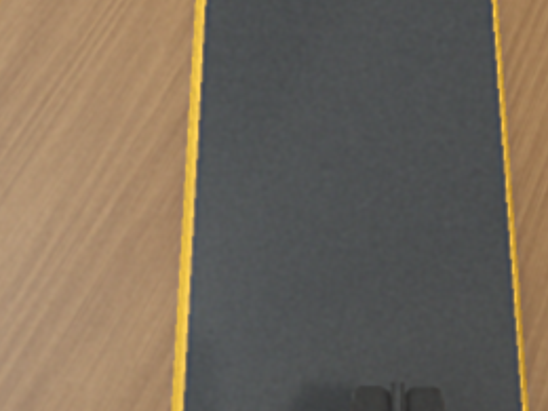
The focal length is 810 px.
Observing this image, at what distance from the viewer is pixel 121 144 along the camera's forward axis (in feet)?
0.575

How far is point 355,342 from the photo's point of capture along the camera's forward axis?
0.164 metres

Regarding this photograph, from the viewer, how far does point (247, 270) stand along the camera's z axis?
0.540 ft

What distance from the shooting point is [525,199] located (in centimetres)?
18.2

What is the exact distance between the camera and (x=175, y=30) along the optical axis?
0.594ft

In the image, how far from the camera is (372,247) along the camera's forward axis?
0.551 feet

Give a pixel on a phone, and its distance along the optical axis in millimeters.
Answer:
[340, 239], 168 millimeters
